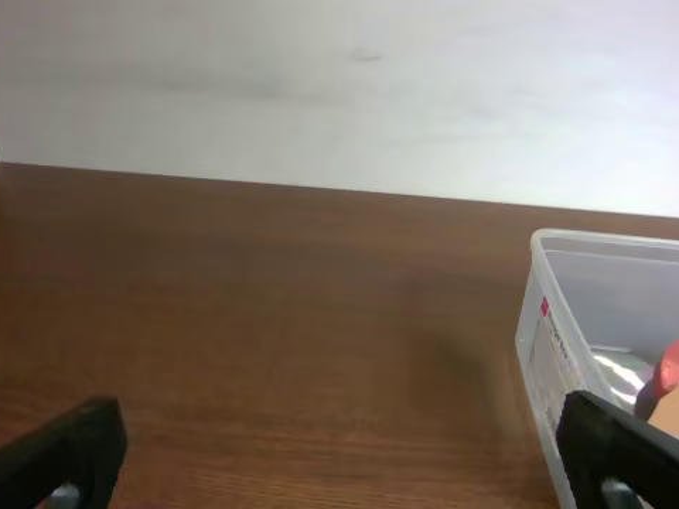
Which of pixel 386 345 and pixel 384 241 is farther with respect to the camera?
pixel 384 241

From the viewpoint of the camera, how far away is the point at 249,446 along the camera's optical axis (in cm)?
28.4

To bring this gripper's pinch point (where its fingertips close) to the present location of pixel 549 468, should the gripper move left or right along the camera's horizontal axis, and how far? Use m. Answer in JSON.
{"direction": "right", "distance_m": 0.129}

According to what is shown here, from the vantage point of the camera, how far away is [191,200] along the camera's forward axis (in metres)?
0.582

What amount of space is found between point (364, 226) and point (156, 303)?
0.808 feet

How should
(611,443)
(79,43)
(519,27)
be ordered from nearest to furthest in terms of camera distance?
1. (611,443)
2. (519,27)
3. (79,43)

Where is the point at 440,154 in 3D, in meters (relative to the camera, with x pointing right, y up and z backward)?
(0.131, 0.129, -0.592)

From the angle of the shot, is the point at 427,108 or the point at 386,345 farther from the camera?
the point at 427,108

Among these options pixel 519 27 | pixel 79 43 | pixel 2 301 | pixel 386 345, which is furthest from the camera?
pixel 79 43

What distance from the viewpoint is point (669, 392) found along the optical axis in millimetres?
298

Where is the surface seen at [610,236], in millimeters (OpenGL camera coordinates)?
(198, 13, -331)

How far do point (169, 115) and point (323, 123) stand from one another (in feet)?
0.670

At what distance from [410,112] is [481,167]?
0.118 meters

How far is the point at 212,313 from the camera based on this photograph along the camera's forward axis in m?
0.393

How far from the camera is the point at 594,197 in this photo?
1.965ft

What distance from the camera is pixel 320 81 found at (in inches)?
22.11

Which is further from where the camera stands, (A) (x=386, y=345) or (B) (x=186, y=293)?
(B) (x=186, y=293)

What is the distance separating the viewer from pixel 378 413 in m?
0.309

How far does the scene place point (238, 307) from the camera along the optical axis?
1.319ft

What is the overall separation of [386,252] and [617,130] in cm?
33.1

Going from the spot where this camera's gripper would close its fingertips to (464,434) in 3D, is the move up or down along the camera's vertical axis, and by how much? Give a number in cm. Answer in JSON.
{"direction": "down", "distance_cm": 8.4}

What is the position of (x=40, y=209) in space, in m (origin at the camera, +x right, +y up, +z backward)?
(-0.355, 0.053, -0.545)

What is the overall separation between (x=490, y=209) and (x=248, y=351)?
382 millimetres

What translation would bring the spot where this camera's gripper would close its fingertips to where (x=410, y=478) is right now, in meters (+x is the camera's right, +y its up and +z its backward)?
(0.042, -0.099, -0.174)

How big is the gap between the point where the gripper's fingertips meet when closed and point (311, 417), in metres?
0.222

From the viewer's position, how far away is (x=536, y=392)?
1.044 ft

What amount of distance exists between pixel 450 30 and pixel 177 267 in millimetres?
396
